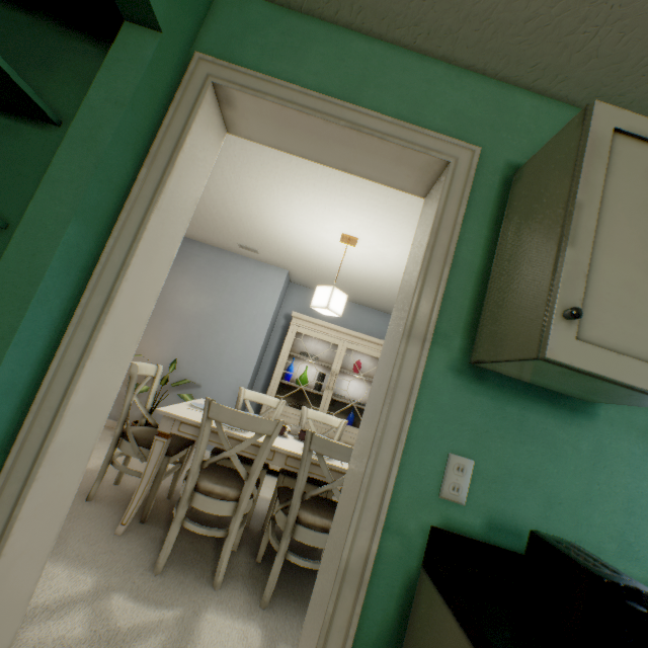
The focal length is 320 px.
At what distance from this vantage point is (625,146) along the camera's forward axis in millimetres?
830

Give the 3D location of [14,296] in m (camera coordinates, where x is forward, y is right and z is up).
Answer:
(0.84, -0.80, 0.07)

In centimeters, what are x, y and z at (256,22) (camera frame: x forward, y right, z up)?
(117, -24, 109)

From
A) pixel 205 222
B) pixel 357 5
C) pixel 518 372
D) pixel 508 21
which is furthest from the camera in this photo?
pixel 205 222

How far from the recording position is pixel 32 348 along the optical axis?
89cm

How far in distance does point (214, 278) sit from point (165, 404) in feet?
5.43

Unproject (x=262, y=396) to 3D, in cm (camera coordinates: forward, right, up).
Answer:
(323, -61, -72)

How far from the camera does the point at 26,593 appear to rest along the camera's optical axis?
1003 millimetres

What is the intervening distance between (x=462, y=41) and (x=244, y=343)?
3544 mm

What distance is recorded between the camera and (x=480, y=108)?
3.87 feet

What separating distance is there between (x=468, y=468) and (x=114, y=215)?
1343 mm

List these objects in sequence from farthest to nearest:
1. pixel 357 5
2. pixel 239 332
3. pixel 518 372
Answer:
pixel 239 332
pixel 357 5
pixel 518 372

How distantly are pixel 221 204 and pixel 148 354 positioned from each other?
2179 millimetres

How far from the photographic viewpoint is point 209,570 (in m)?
1.93

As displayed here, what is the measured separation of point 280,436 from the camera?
95.9 inches

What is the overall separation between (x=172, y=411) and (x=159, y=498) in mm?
963

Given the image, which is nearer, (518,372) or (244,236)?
(518,372)

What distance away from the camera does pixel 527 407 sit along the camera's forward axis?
102 centimetres

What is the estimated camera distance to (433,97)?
3.85 ft

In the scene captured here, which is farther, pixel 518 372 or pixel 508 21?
pixel 508 21

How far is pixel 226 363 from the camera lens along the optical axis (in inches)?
159

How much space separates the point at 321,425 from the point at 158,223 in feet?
11.1

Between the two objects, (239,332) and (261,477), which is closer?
(261,477)
